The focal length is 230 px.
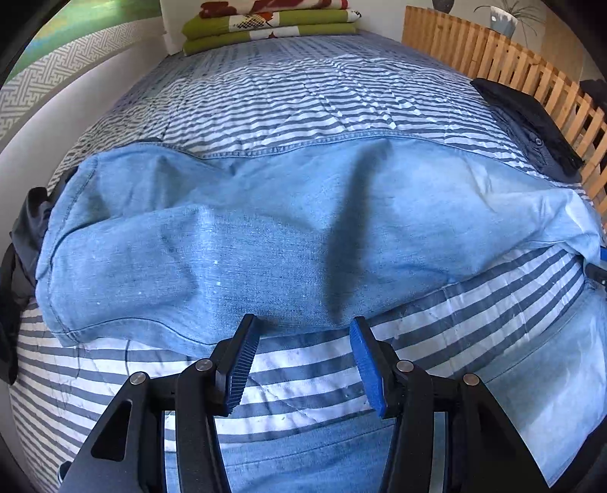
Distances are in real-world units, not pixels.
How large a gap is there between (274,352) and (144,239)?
0.126 metres

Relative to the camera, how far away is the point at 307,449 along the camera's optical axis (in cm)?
12.4

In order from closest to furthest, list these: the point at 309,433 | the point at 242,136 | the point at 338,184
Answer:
1. the point at 309,433
2. the point at 338,184
3. the point at 242,136

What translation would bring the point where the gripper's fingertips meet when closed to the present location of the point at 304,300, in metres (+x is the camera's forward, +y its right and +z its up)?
(0.009, 0.000, 0.009)

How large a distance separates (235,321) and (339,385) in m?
0.088

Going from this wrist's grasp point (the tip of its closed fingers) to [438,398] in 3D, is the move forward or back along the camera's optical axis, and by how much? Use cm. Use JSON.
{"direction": "back", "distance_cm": 7.0}

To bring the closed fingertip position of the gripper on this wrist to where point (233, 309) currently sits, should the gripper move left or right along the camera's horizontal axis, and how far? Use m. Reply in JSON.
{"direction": "left", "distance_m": 0.042}

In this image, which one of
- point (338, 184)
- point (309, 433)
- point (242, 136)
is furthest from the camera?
point (242, 136)

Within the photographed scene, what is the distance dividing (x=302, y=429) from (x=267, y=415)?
0.091 ft

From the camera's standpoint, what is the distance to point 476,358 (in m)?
0.146

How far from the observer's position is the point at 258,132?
280 mm

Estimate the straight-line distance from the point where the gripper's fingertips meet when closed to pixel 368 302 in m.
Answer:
0.051

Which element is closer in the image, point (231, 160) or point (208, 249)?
point (208, 249)

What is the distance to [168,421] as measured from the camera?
133 millimetres

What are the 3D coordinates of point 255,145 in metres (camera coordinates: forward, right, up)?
(0.265, -0.061, 0.141)

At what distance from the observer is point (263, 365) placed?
0.521 ft

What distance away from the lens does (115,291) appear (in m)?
0.130

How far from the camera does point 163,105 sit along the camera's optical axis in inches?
15.26

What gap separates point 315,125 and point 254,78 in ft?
0.953

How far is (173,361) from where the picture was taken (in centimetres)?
15.7

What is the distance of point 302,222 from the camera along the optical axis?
0.582ft

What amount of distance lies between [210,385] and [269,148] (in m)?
0.257

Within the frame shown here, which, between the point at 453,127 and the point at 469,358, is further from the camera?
the point at 453,127

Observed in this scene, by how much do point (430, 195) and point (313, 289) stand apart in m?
0.146

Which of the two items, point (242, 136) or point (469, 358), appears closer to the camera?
point (469, 358)

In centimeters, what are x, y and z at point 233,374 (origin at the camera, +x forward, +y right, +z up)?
(7.6, -2.6, -4.3)

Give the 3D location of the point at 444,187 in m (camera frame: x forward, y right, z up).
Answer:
(0.194, 0.140, 0.070)
